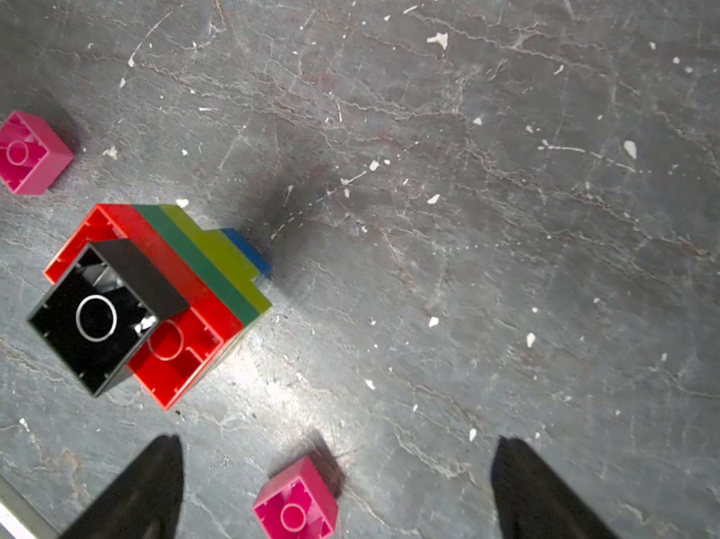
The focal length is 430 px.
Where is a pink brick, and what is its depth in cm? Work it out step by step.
Location: (296, 507)
Edge pixels: (264, 530), (328, 489)
Size in the image = √((328 − 264)² + (530 − 489)²) = 76 px
True size ≈ 3.7 cm
Depth = focal length × true size ÷ size in the image = 430 × 3.7 ÷ 76 = 20.9 cm
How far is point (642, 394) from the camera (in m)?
0.219
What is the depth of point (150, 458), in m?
0.076
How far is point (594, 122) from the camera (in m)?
0.221
